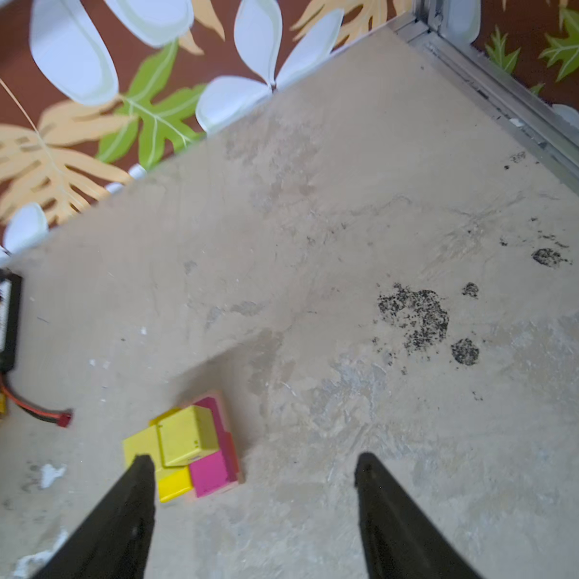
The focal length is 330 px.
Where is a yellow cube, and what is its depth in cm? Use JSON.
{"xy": [187, 429], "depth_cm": 22.6}
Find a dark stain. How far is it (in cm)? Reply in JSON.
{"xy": [463, 348], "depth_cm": 25.1}
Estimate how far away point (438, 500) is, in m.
0.22
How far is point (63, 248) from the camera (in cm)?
48.2
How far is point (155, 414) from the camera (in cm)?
32.2
